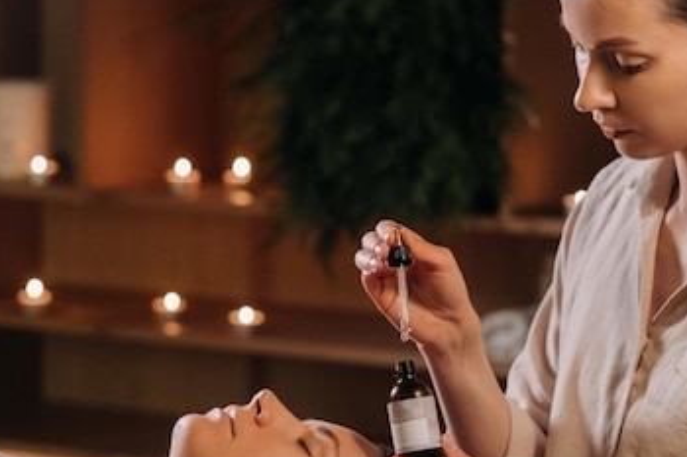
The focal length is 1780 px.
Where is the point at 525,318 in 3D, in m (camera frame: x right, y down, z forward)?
(0.36, 0.18, 3.53)

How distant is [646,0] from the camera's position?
6.05 feet

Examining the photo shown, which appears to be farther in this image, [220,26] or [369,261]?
[220,26]

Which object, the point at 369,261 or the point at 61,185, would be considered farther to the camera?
the point at 61,185

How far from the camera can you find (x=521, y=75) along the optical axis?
3599 millimetres

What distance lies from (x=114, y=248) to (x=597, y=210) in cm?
230

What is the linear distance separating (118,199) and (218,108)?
445 mm

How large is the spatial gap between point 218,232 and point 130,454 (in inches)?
24.3

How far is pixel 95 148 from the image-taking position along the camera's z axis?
12.9 ft

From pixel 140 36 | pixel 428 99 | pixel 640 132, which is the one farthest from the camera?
pixel 140 36

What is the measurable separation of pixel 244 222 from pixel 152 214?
23 centimetres

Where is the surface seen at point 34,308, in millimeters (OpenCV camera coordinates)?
(-696, 181, 3977)

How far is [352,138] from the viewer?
344cm

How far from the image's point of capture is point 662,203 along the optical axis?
2113 mm

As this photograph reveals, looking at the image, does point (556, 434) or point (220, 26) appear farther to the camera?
point (220, 26)

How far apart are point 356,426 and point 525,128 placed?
100 centimetres

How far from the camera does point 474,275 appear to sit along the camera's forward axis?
13.1 feet

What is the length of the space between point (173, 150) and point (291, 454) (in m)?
2.31

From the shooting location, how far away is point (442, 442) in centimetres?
188

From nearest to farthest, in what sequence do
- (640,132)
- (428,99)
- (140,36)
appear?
1. (640,132)
2. (428,99)
3. (140,36)

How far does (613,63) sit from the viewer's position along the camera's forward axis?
1870 mm

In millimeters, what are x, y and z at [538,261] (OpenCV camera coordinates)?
(432, 74, 3958)

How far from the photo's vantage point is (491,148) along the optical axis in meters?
3.45
